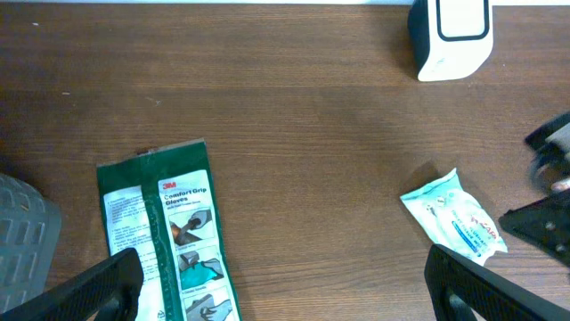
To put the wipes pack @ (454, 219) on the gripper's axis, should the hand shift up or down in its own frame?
down

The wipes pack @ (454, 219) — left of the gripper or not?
no

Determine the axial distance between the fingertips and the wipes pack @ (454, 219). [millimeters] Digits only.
216

